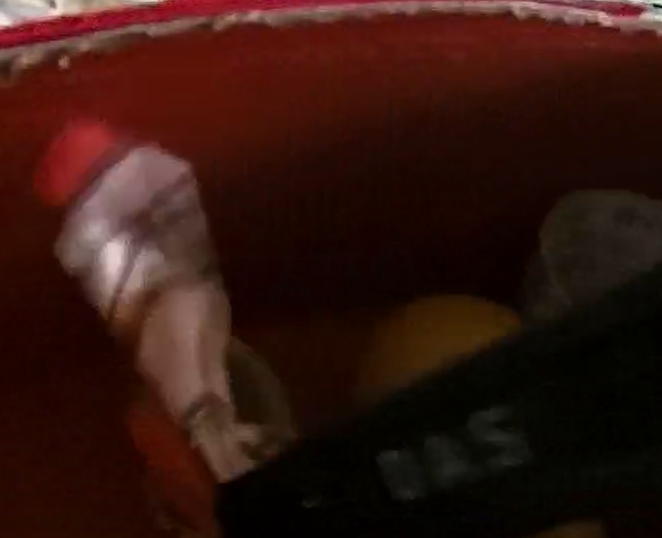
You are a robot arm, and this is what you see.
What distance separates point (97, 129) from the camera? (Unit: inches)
around 6.9 in
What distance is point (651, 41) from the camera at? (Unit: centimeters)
around 20.4 cm
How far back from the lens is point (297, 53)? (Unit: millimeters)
around 178 mm
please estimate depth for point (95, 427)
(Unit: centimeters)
around 23.4 cm
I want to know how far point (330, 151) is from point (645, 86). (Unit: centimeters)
around 10.1 cm
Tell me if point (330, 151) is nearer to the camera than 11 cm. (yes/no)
no
